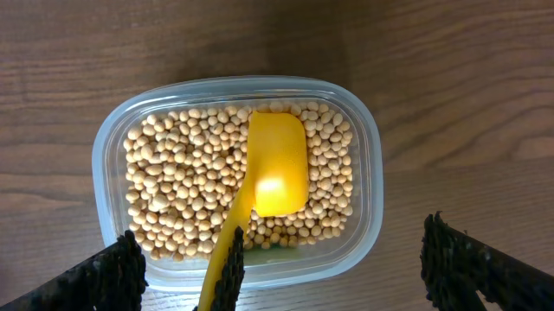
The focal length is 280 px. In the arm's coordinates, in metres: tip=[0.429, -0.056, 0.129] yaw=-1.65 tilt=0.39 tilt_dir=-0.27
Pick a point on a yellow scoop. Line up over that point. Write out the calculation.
Yellow scoop: pixel (273, 188)
Where the gripper would land: (266, 210)
Error right in the picture ≈ 0.004 m
Error up in the picture ≈ 0.013 m
Picture right, in the arm's axes = (cos(yaw), sin(yaw)) = (cos(-1.65), sin(-1.65)) = (-0.079, -0.997)
Picture up, in the arm's axes = (-sin(yaw), cos(yaw)) = (0.997, -0.079)
Move = error right × picture right + error up × picture up = 0.004 × (-0.079, -0.997) + 0.013 × (0.997, -0.079) = (0.013, -0.005) m
New position = tip + move = (0.429, -0.056) + (0.013, -0.005) = (0.442, -0.061) m
Length of the move = √(0.013² + (-0.005)²) = 0.014 m
Lined up before moving (within 0.02 m)? 0.014 < 0.02, so yes
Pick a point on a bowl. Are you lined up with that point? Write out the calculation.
Bowl: pixel (278, 267)
Where the gripper would land: (266, 210)
Error right in the picture ≈ 0.008 m
Error up in the picture ≈ -0.037 m
Picture right, in the arm's axes = (cos(yaw), sin(yaw)) = (cos(-1.65), sin(-1.65)) = (-0.079, -0.997)
Picture up, in the arm's axes = (-sin(yaw), cos(yaw)) = (0.997, -0.079)
Move = error right × picture right + error up × picture up = 0.008 × (-0.079, -0.997) + (-0.037) × (0.997, -0.079) = (-0.038, -0.005) m
New position = tip + move = (0.429, -0.056) + (-0.038, -0.005) = (0.391, -0.061) m
Length of the move = √((-0.038)² + (-0.005)²) = 0.038 m
Lined up (within 0.02 m)? 0.038 ≥ 0.02, so no
